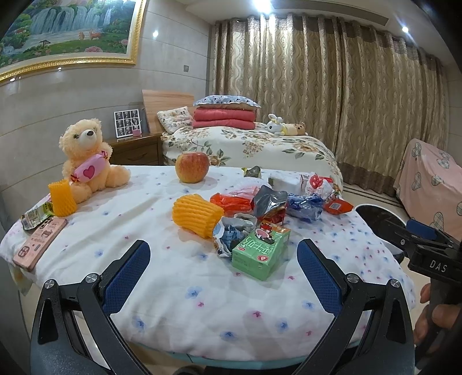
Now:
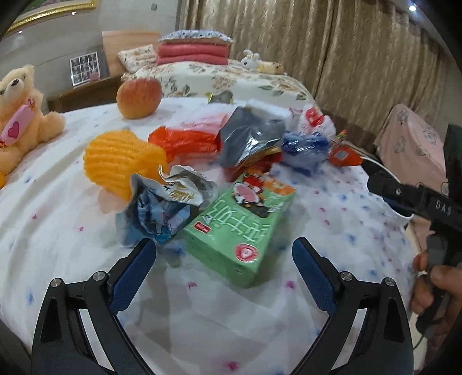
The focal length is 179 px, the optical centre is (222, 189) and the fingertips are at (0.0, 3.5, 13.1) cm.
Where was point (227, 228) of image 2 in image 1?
[253, 249]
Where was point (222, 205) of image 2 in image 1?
[250, 239]
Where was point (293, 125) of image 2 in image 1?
[302, 188]
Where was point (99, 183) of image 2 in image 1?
[181, 224]
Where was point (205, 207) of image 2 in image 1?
[242, 240]
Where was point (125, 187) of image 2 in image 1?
[203, 228]
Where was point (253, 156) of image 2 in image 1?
[271, 212]
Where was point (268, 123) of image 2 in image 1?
[279, 193]
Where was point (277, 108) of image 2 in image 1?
[291, 177]
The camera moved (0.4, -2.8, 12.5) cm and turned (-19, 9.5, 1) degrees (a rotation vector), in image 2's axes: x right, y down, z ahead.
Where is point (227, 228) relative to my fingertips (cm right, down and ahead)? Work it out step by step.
Same point in image 1: (253, 249)
Lens distortion: too large to triangulate
Depth ≈ 10.5 cm
Right of the camera = (x - centre x) × depth / focal length = (227 - 222) × 10.5 / 179 = 0.3 cm
Down from the camera = (y - centre y) × depth / focal length = (228 - 189) × 10.5 / 179 = 2.3 cm
From the fingertips = (right, down, depth) - fingertips = (0.3, 2.3, 10.5) - (0.0, 3.5, 13.1) = (0.3, -1.2, -2.6) cm
If I closed now, would that point be between the fingertips? maybe
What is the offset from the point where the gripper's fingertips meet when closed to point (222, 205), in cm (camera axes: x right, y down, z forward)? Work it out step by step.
Same point in image 1: (250, 239)
Lens distortion: too large to triangulate
Depth ≈ 11.8 cm
Right of the camera = (x - centre x) × depth / focal length = (222 - 222) × 11.8 / 179 = 0.0 cm
Down from the camera = (y - centre y) × depth / focal length = (205 - 189) × 11.8 / 179 = 1.1 cm
From the fingertips = (right, down, depth) - fingertips = (0.0, 1.1, 11.8) - (0.0, 3.5, 13.1) = (0.0, -2.4, -1.3) cm
If I closed now, would that point be between the fingertips? no
